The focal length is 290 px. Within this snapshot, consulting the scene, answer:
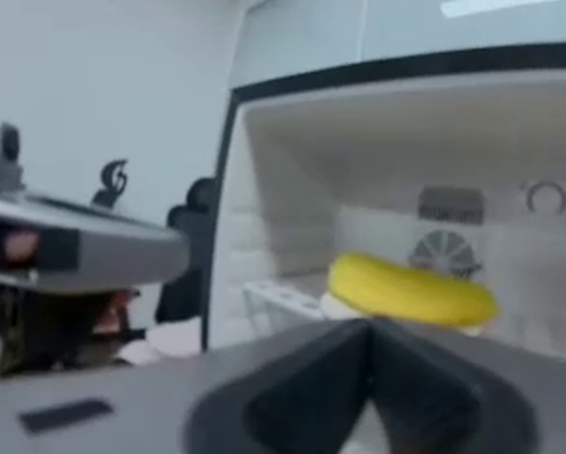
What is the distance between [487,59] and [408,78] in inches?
2.17

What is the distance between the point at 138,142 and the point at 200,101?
468 mm

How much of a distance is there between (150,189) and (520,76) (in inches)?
72.15

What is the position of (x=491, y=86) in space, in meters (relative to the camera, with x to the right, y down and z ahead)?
(0.122, -0.083, 0.131)

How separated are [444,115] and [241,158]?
0.209m

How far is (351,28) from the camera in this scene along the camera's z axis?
101.3cm

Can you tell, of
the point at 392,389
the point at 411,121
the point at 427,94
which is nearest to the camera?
the point at 392,389

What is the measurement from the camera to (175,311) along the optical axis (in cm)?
125.9

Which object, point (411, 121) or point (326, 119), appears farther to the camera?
point (326, 119)

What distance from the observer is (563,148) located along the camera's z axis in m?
0.181

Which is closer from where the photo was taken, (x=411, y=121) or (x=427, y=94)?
(x=427, y=94)

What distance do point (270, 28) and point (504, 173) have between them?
1.636 metres

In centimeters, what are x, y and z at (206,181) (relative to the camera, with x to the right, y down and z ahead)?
(-35.4, -20.1, 136.2)

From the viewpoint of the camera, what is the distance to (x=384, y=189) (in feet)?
1.286

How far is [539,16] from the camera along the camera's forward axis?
0.475 metres

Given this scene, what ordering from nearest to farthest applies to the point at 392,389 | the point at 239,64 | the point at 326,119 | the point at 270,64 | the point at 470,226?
the point at 392,389
the point at 326,119
the point at 470,226
the point at 270,64
the point at 239,64

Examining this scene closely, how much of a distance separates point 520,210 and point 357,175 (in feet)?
0.765

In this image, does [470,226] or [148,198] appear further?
[148,198]

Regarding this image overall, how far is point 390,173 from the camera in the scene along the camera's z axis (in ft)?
1.261

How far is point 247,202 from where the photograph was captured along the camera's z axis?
32.8cm

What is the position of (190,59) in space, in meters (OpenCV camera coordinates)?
(-0.639, -1.036, 1.721)

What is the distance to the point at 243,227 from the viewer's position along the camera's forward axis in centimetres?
33.1

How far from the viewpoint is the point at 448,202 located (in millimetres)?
328
